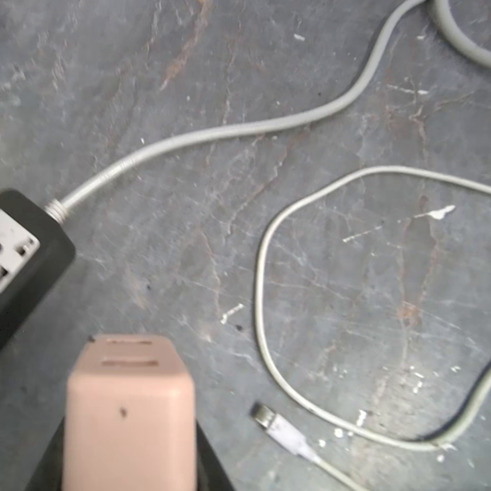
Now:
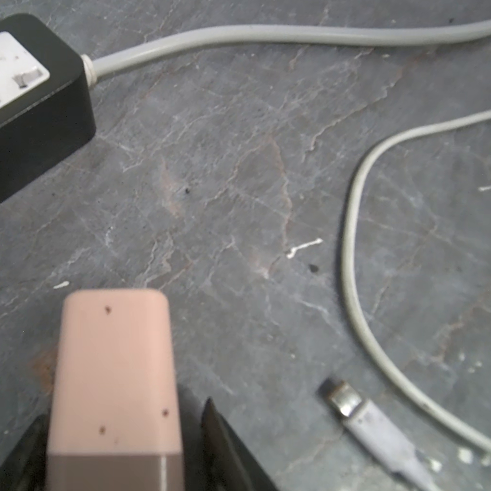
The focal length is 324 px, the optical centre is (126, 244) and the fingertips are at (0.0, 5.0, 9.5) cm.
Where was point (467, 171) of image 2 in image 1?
[335, 228]
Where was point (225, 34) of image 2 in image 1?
[155, 151]
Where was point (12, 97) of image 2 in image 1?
[18, 267]
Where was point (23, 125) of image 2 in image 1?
[29, 282]
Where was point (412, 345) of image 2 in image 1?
[305, 368]
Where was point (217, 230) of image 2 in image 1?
[173, 313]
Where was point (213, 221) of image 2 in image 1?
[169, 306]
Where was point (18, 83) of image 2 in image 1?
[18, 251]
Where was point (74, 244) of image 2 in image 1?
[80, 346]
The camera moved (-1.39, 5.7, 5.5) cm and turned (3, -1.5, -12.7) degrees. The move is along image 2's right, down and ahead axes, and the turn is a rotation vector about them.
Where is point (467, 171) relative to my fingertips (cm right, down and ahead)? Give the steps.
Same point in image 1: (335, 228)
Lens distortion: small
Corrected for the turn = (335, 228) rotated by (-3, 1.5, 12.7) degrees = (344, 293)
Shift in x = 344 − 467 = -123 px
Pixels from centre = 344 − 126 = 218 px
Depth = (focal length × move right − pixels from centre × move ahead) / shift = (324 × (-1.39) − 218 × 5.5) / (-123) = (-450.36 − 1199) / (-123) = -1649.36 / (-123) = 13.4 cm
Right of the camera ≈ 14.2 cm
Down from the camera ≈ -2.8 cm
From the fingertips = (right, down, depth) − fingertips = (14.2, -2.8, 13.4) − (0.0, 5.0, 9.5) = (14.2, -7.8, 3.9) cm
Would the fingertips close on that exact spot? no
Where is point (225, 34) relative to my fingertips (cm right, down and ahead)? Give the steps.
Same point in image 1: (155, 151)
Lens distortion: small
Corrected for the turn = (155, 151) rotated by (-3, 1.5, 12.7) degrees = (181, 178)
Shift in y = 178 − 34 = 144 px
Pixels from centre = 178 − 244 = -66 px
Depth = (focal length × move down − pixels from centre × move ahead) / shift = (324 × 5.7 − (-66) × 5.5) / 144 = (1846.8 − (-363)) / 144 = 2209.8 / 144 = 15.3 cm
Right of the camera ≈ 4.7 cm
Down from the camera ≈ -9.3 cm
From the fingertips = (right, down, depth) − fingertips = (4.7, -9.3, 15.3) − (0.0, 5.0, 9.5) = (4.7, -14.3, 5.8) cm
Would the fingertips close on that exact spot? no
